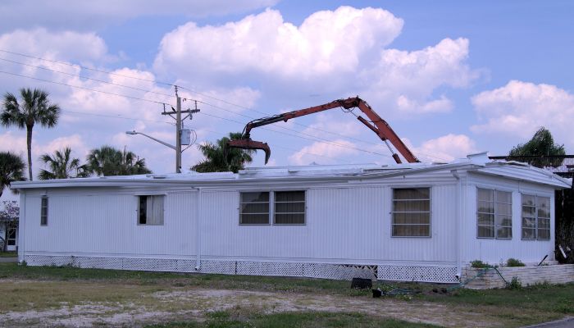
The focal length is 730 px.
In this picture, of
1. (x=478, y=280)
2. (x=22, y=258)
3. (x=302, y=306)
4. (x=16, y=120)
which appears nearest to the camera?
(x=302, y=306)

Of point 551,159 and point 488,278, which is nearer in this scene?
point 488,278

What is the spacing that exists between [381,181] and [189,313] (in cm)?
878

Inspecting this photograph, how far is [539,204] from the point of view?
23203 millimetres

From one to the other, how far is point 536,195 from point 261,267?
8936 mm

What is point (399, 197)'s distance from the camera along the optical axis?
65.4 ft

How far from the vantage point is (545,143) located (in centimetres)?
3603

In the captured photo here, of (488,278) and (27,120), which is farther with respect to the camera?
(27,120)

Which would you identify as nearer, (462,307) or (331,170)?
(462,307)

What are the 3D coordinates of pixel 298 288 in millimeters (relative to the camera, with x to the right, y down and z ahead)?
(272, 3057, 17969)

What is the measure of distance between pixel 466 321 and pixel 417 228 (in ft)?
21.8

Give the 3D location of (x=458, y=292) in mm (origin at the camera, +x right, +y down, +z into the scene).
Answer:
(4135, 3089, 17578)

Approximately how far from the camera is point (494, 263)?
2014 cm

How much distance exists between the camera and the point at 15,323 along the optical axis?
1120cm

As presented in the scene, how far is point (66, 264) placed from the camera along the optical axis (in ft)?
83.3

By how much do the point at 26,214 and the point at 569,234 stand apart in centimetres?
1928

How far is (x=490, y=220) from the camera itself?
20266 millimetres

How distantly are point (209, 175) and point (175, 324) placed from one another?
11825 mm

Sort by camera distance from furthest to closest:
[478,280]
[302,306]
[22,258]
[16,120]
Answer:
1. [16,120]
2. [22,258]
3. [478,280]
4. [302,306]

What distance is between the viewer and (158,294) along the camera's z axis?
15.9m

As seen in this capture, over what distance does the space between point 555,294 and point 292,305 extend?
24.2ft

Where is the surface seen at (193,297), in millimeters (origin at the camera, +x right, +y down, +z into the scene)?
(-1976, 2829, 15508)

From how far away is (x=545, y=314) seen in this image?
47.2ft
